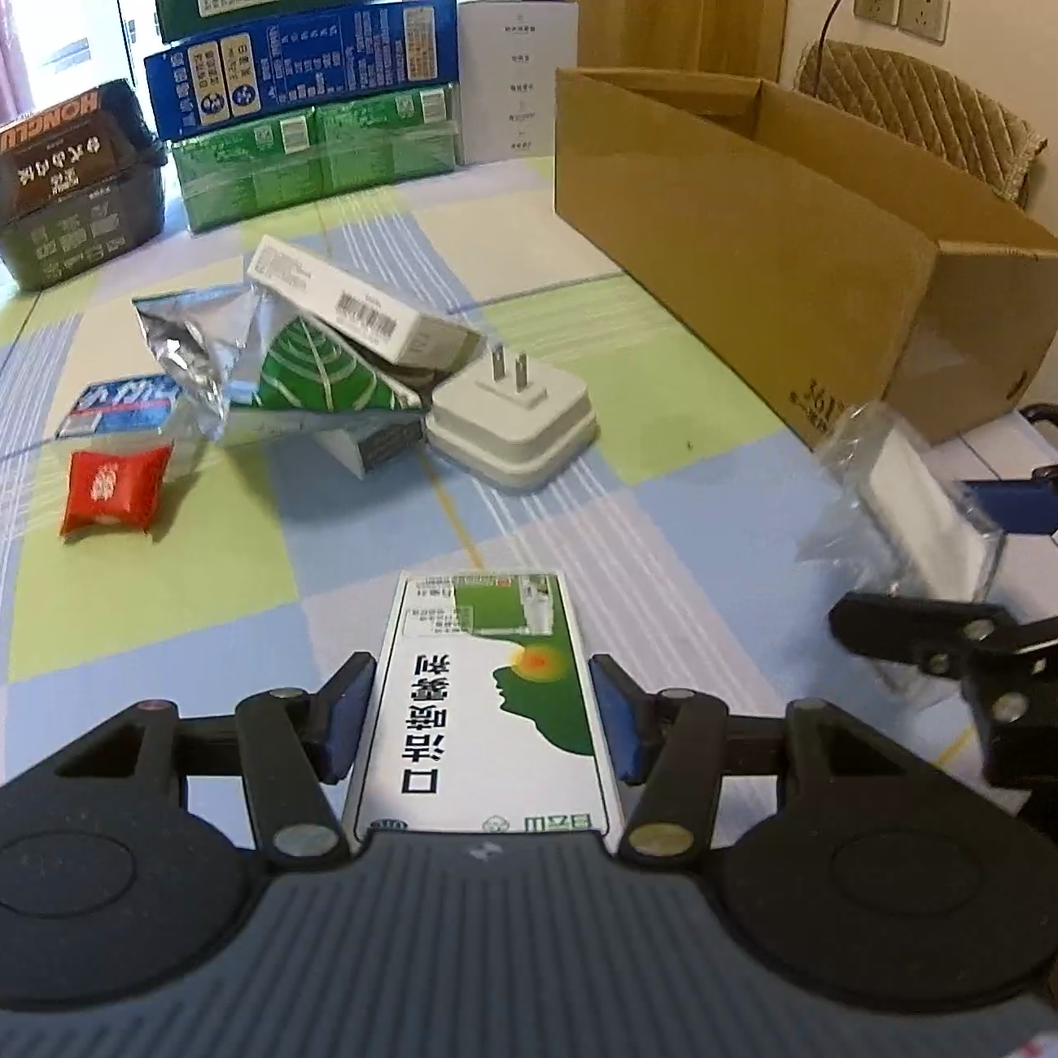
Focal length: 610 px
**If the image were rotated 180 degrees in its own plane, which side of the green leaf would the blue packet at pixel 117,402 be on, left or right?**
Right.

**Turn this photo 90° to the right: does the green leaf end up above or below the white plug adapter?**
Above.

**Which vertical rule-of-thirds line is the blue packet at pixel 117,402 farther from: right or left?**
Right.

**Would someone who claims the white barcode carton at pixel 357,309 lies left of the image centre be mistaken?**
No.

**Suppose the red packet at pixel 111,492 gets carried past the white plug adapter to its far side. Would it go right or left across the image?**
Right.

